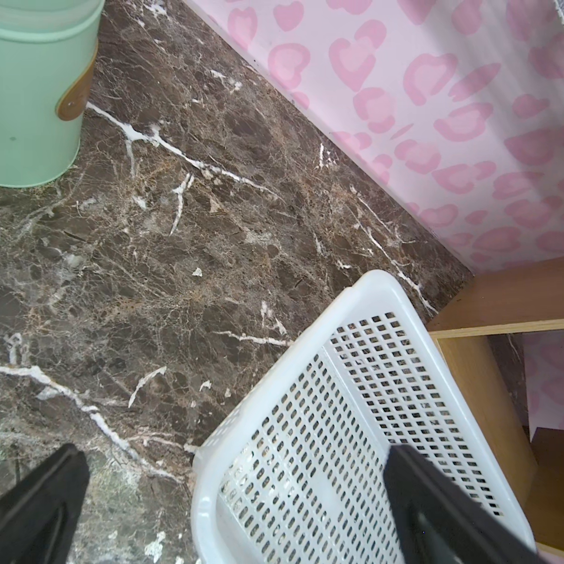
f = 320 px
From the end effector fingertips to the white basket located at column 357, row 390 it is 31.7 cm.
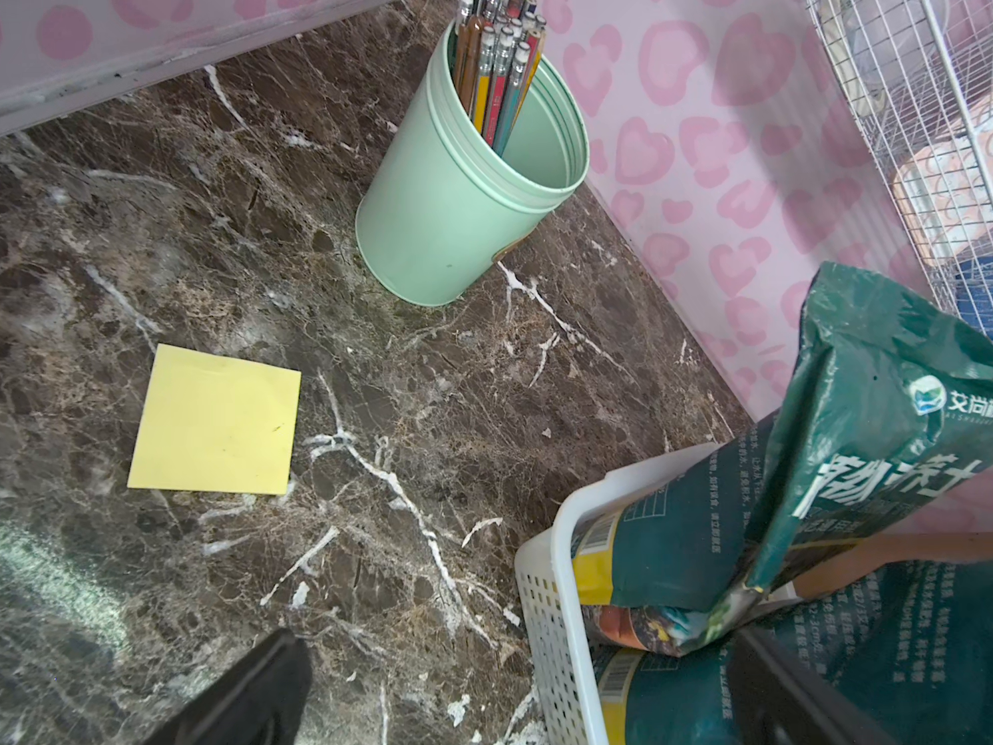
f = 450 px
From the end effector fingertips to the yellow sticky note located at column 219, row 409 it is 25.8 cm.
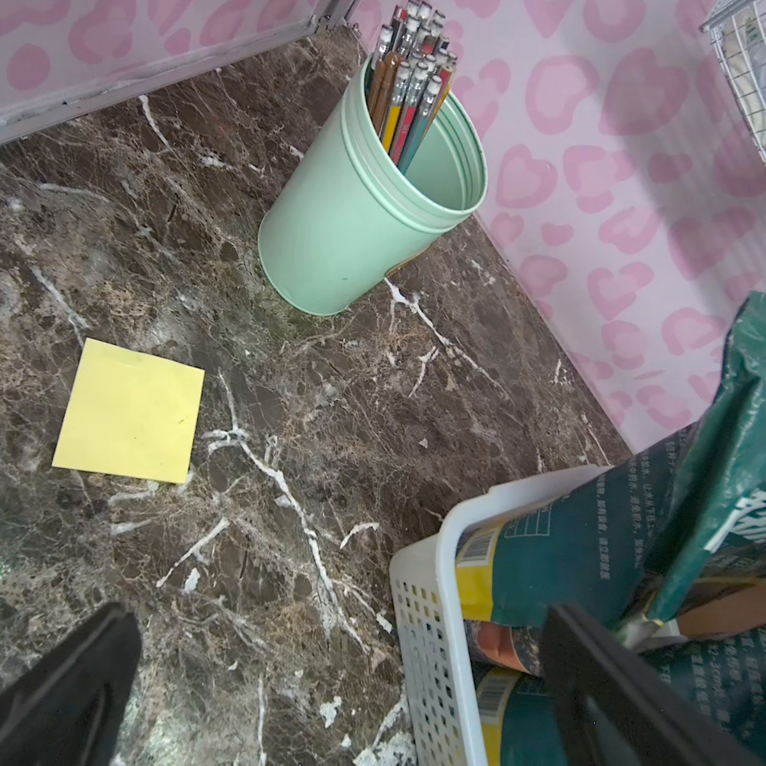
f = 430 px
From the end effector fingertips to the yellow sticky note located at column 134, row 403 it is 23.1 cm.
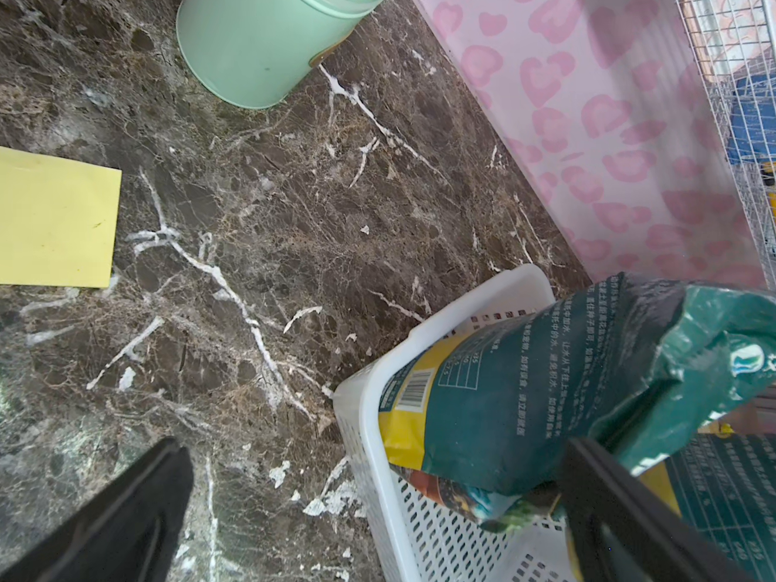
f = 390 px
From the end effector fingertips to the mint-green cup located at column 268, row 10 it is 24.7 cm.
